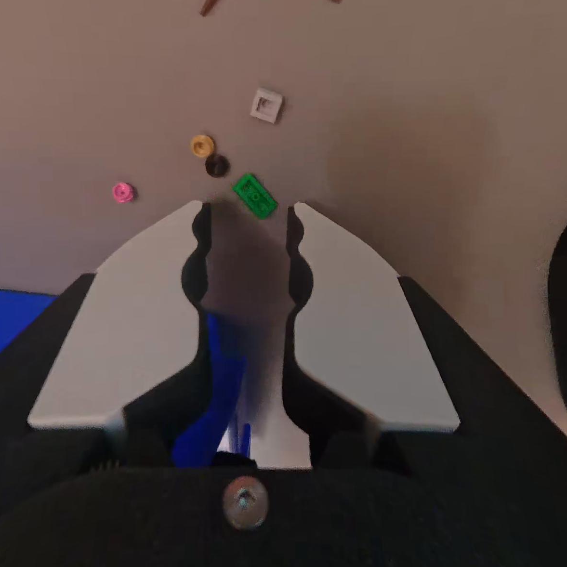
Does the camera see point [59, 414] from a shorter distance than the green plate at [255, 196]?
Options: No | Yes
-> Yes
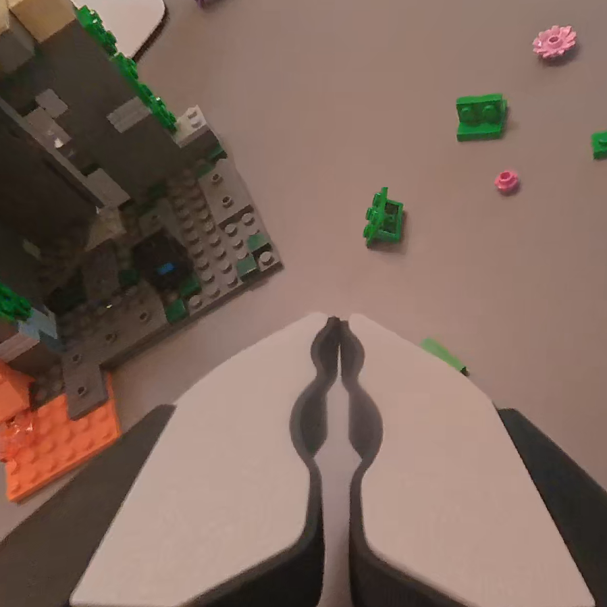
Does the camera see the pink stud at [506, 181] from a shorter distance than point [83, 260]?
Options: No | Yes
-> Yes
